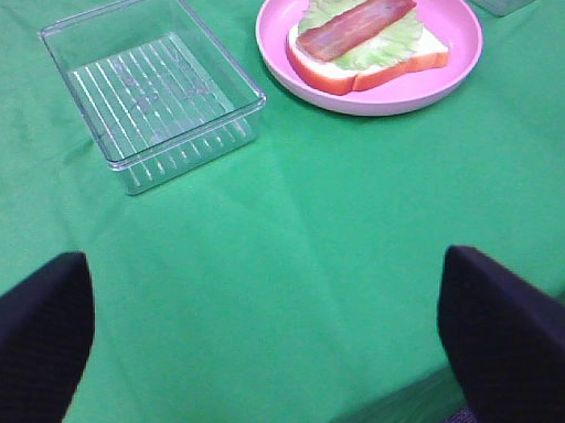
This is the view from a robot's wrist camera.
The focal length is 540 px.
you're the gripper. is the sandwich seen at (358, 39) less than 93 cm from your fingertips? yep
